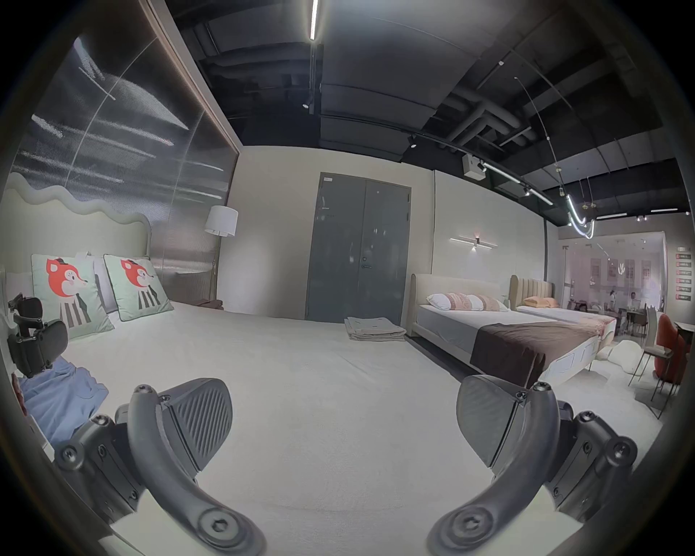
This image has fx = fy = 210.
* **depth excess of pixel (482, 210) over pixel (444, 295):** 0.58 m.
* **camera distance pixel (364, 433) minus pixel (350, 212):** -2.55 m.
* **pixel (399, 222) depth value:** 3.01 m.
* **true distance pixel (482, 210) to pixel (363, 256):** 2.54 m.
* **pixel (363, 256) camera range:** 2.94 m.
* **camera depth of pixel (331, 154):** 2.84 m.
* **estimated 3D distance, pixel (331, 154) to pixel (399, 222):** 1.52 m.
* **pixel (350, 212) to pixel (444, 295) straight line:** 1.79 m.
